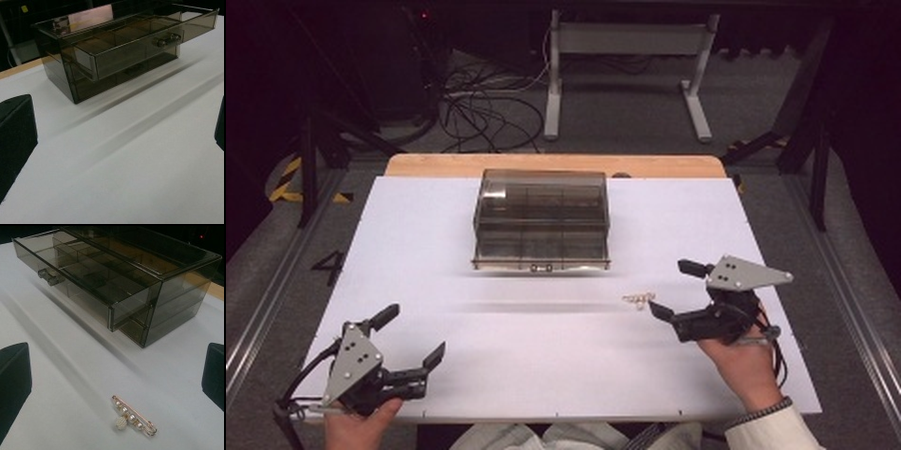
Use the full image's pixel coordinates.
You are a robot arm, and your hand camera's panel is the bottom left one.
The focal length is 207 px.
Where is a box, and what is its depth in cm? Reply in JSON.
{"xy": [159, 282], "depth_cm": 21.9}
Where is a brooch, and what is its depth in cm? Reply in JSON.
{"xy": [134, 418], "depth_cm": 20.8}
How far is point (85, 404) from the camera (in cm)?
22.4
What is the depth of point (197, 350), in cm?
29.0
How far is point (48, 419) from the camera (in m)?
0.21
